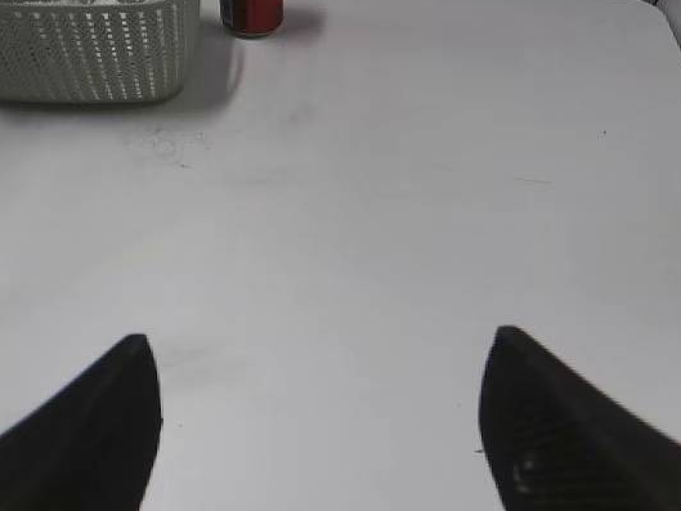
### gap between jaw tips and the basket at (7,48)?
0.408 metres.

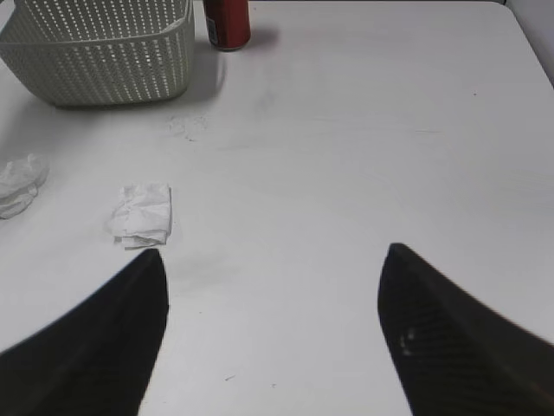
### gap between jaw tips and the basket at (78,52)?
0.387 metres.

